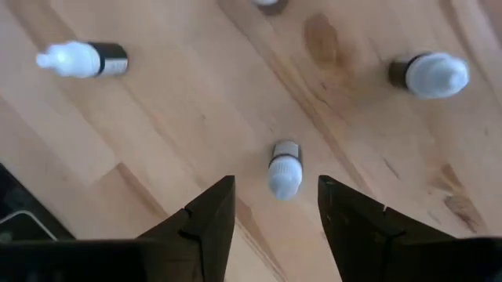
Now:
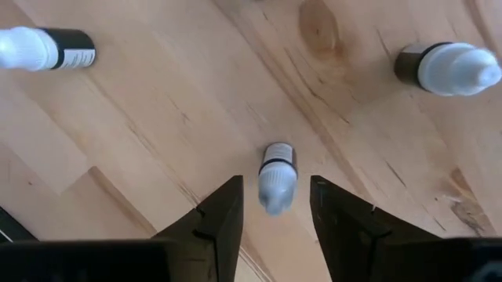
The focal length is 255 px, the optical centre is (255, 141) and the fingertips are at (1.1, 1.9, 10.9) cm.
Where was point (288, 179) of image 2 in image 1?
[294, 170]
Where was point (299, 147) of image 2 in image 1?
[304, 145]
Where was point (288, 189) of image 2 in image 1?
[294, 178]
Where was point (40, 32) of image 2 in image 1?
[88, 46]
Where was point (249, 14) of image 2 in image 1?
[261, 29]
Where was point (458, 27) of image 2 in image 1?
[442, 40]
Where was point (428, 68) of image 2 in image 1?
[413, 75]
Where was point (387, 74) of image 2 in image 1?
[382, 80]
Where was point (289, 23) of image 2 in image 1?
[296, 37]
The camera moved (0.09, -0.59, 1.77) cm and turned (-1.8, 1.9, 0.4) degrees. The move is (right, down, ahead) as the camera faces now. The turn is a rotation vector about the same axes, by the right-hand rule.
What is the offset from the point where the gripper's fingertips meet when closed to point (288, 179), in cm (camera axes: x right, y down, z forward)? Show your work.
In image 1: (294, 170)
Lens distortion: small
Corrected for the turn = (294, 170) rotated by (1.8, -1.9, -0.4) degrees = (285, 162)
Disparity in y = 162 - 179 = -17 px
Pixels from centre = 162 - 141 = 21 px
Depth = (focal length * move down - pixels from centre * move ahead) / disparity = (255 * (-0.59) - 21 * 1.77) / (-17) = (-150.45 - 37.17) / (-17) = -187.62 / (-17) = 11.0 cm
Right of the camera = (x - centre x) * depth / focal length = (288 - 255) * 11.0 / 255 = 1.4 cm
Down from the camera = (y - centre y) * depth / focal length = (179 - 141) * 11.0 / 255 = 1.6 cm
From the fingertips = (right, down, depth) - fingertips = (1.4, 1.6, 11.0) - (1.1, 1.9, 10.9) = (0.3, -0.3, 0.1) cm
Is that point where the fingertips would close? yes
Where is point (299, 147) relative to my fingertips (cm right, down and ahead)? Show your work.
In image 1: (304, 145)
Lens distortion: small
Corrected for the turn = (304, 145) rotated by (1.8, -1.9, -0.4) degrees = (295, 137)
Disparity in y = 137 - 147 = -10 px
Pixels from centre = 137 - 141 = -4 px
Depth = (focal length * move down - pixels from centre * move ahead) / disparity = (255 * (-0.59) - (-4) * 1.77) / (-10) = (-150.45 - (-7.08)) / (-10) = -143.37 / (-10) = 14.3 cm
Right of the camera = (x - centre x) * depth / focal length = (299 - 255) * 14.3 / 255 = 2.5 cm
Down from the camera = (y - centre y) * depth / focal length = (147 - 141) * 14.3 / 255 = 0.3 cm
From the fingertips = (right, down, depth) - fingertips = (2.5, 0.3, 14.3) - (1.1, 1.9, 10.9) = (1.4, -1.6, 3.4) cm
Is that point where the fingertips would close? no
